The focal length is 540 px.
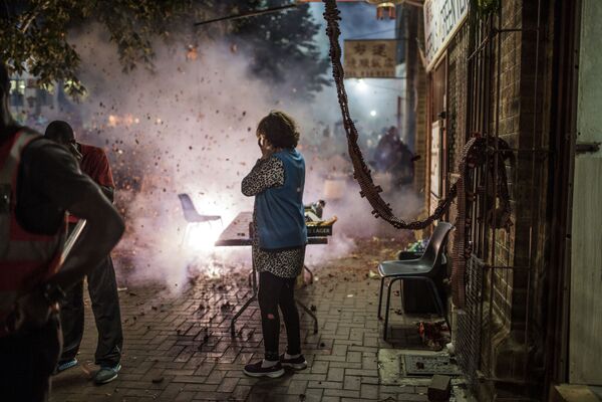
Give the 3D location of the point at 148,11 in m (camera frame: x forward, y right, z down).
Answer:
(9.48, -2.67, -3.32)

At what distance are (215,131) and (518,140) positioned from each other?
17.5 metres

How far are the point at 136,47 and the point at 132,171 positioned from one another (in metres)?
8.29

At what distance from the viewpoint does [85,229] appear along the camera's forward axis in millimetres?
2201

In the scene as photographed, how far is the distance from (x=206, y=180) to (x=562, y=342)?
48.3 feet

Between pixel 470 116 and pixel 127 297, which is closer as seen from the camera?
pixel 470 116

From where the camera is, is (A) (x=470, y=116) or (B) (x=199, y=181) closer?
(A) (x=470, y=116)

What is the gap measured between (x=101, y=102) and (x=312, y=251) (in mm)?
14101

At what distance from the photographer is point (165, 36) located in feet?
39.4

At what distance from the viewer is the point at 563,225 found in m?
3.69

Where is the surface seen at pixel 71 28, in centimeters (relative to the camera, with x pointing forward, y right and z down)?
(1394, -592, -444)

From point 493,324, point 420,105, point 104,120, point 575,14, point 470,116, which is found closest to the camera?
point 575,14

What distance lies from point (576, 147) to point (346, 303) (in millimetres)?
4419

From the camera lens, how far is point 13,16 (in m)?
8.64

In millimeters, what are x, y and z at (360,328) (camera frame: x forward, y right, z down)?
(6418, 710, 1510)

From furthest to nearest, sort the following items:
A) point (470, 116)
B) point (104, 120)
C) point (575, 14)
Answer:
point (104, 120), point (470, 116), point (575, 14)

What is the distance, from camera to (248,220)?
28.1 feet

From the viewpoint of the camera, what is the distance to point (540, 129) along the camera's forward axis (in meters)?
3.79

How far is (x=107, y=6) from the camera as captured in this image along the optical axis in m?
11.3

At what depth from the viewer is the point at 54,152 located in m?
2.14

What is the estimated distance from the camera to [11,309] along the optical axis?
7.00ft

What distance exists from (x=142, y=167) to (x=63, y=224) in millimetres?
16934

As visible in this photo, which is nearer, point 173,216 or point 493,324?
point 493,324
